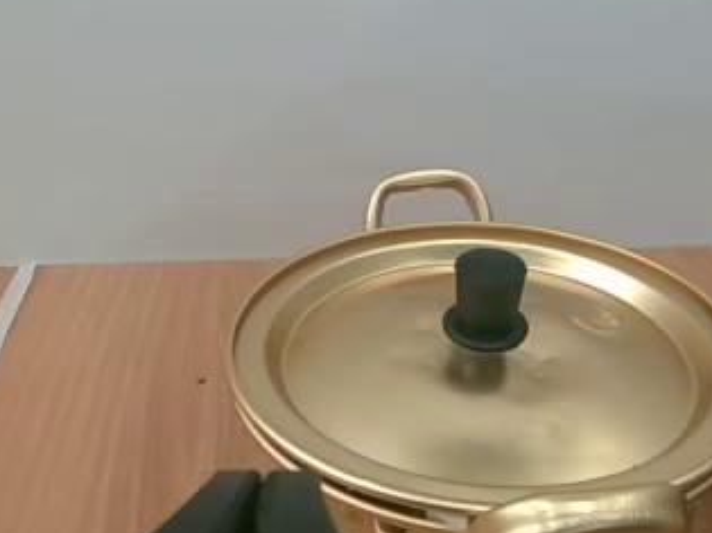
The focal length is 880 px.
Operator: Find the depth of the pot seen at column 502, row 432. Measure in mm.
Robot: 244 millimetres
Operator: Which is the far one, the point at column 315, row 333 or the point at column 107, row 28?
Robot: the point at column 107, row 28
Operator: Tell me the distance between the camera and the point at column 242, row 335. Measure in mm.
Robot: 293 millimetres
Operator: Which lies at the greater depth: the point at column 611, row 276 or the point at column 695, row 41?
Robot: the point at column 695, row 41
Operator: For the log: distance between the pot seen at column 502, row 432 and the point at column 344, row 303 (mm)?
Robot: 92 millimetres
